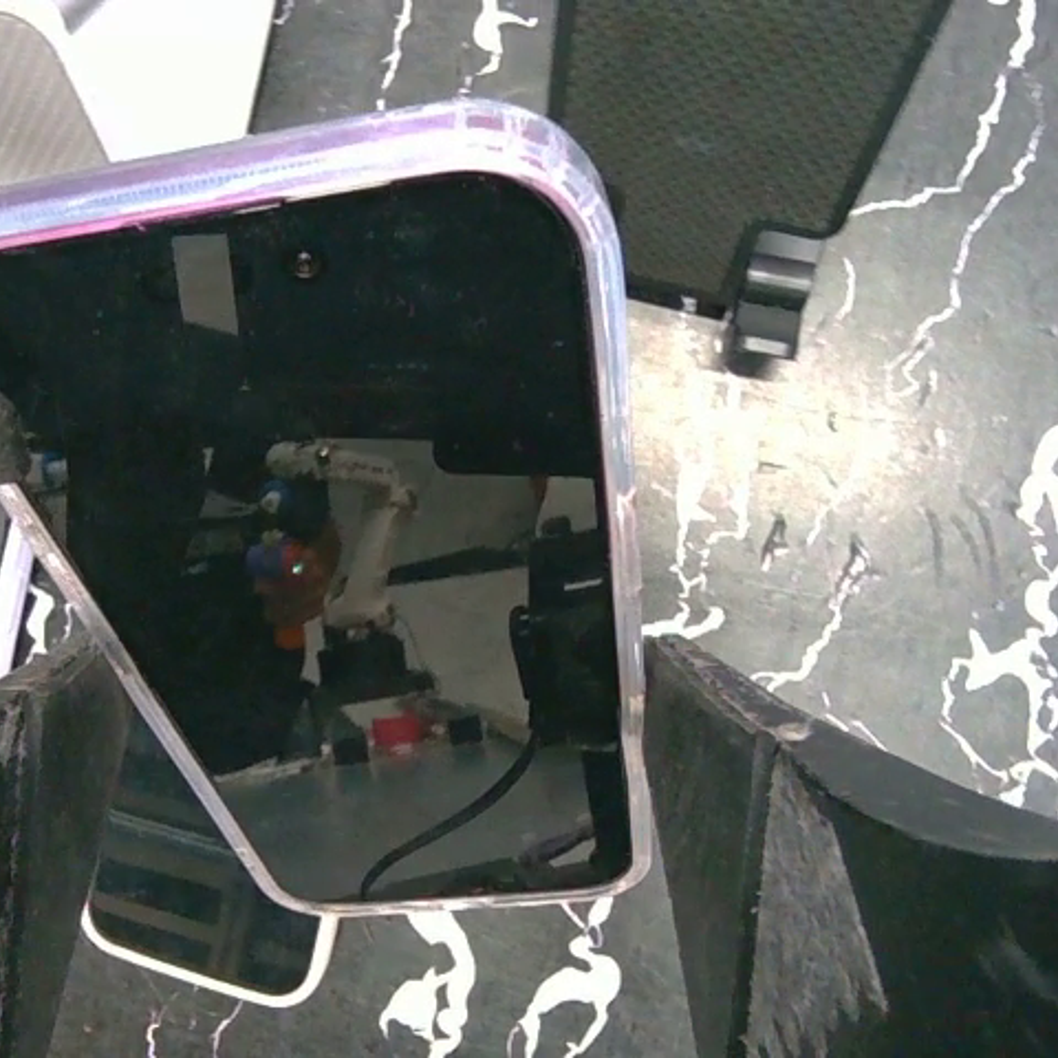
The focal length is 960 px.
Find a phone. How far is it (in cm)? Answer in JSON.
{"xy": [292, 320], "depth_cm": 9.7}
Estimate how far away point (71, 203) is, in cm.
9.2
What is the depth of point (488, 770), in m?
0.147
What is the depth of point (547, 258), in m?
0.092
